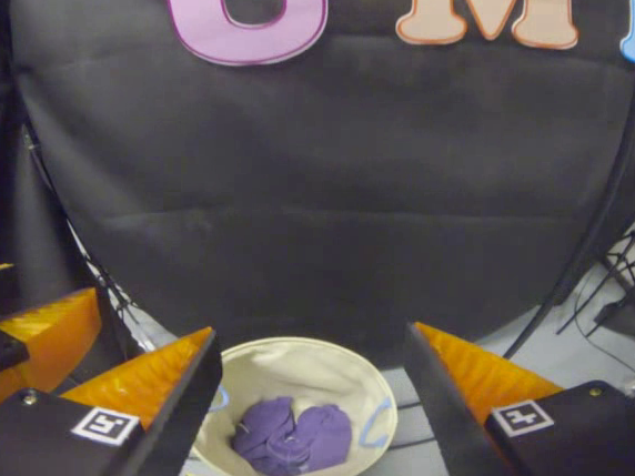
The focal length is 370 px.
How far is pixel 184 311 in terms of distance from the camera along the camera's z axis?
2.750ft

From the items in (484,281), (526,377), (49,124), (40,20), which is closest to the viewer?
(526,377)

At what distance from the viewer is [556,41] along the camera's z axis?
1.367 feet

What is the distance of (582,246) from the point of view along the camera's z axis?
1.132 ft

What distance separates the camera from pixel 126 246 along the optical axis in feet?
2.309

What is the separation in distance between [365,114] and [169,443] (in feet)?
1.832

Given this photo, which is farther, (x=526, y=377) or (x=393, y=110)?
(x=393, y=110)

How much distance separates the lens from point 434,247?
0.713m

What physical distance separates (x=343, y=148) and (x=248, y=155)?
0.164 metres

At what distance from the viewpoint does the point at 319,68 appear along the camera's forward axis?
487mm

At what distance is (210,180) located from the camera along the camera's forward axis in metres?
0.610

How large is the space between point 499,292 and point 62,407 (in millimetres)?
920

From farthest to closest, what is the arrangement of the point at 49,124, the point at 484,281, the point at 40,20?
the point at 484,281 → the point at 49,124 → the point at 40,20

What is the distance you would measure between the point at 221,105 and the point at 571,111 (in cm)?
64.5

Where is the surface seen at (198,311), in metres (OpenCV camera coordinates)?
(-0.293, 0.214, 0.835)

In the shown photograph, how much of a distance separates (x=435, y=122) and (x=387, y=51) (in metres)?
0.158

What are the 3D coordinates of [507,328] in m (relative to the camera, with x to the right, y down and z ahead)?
(0.613, 0.355, 1.005)

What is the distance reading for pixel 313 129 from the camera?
0.556 meters

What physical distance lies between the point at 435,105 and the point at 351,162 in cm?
18.3

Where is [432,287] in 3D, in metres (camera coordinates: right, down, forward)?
(0.265, 0.137, 0.790)

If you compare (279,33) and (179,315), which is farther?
(179,315)

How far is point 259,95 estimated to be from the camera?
1.680 feet

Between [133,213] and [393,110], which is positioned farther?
[133,213]
